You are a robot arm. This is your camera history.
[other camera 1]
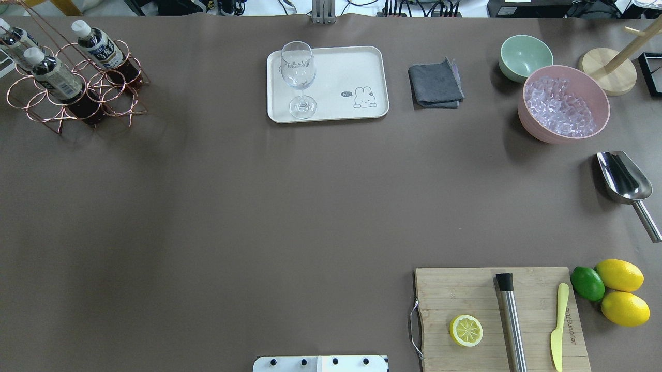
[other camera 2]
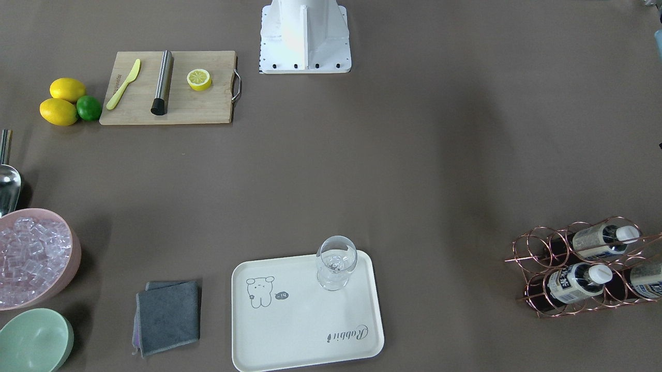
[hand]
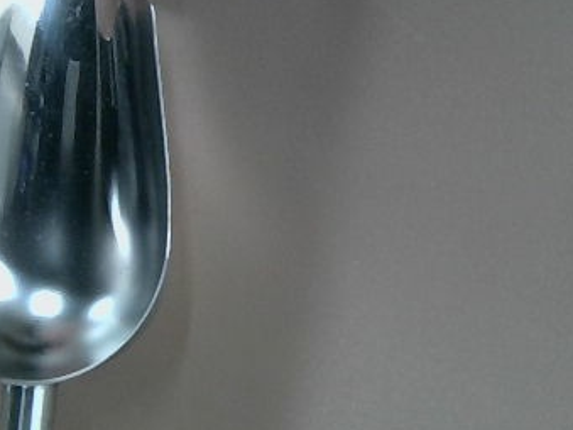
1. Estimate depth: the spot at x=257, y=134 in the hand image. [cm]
about 29 centimeters
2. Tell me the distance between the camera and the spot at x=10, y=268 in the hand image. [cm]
about 28 centimeters
